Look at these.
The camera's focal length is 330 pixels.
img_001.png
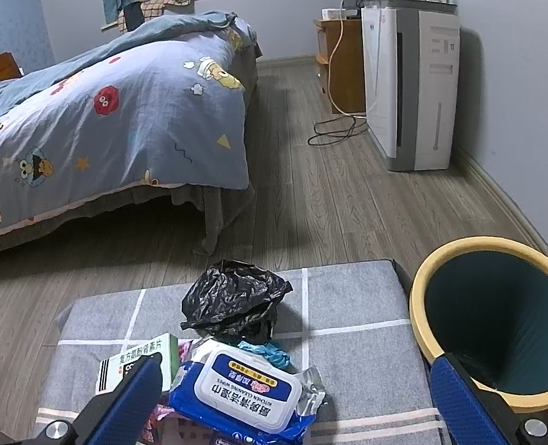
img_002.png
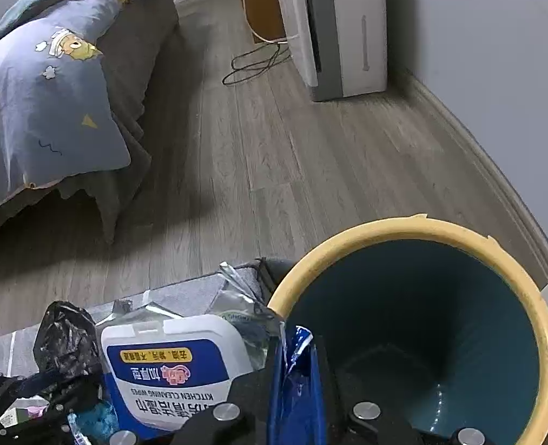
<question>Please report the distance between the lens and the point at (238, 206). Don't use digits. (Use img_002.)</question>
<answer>seventy-two centimetres</answer>
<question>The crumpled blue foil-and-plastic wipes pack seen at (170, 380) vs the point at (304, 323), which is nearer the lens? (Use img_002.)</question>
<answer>the crumpled blue foil-and-plastic wipes pack seen at (170, 380)</answer>
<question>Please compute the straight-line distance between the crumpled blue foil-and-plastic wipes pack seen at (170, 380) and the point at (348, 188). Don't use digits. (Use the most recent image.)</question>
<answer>sixty-two centimetres</answer>
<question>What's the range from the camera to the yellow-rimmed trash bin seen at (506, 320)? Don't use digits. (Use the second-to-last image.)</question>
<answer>forty-three centimetres</answer>
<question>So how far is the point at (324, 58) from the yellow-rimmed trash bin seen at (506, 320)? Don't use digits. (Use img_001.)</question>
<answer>one hundred sixty-three centimetres</answer>
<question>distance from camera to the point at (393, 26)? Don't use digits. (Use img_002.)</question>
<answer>eighty-one centimetres</answer>
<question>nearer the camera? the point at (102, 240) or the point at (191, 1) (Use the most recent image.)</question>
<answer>the point at (102, 240)</answer>
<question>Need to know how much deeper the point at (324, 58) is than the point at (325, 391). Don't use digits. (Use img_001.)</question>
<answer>one hundred thirty-five centimetres</answer>
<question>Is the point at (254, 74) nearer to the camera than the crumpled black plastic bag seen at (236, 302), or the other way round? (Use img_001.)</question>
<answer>the crumpled black plastic bag seen at (236, 302)</answer>
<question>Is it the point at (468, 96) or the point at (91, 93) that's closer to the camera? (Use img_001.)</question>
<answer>the point at (91, 93)</answer>
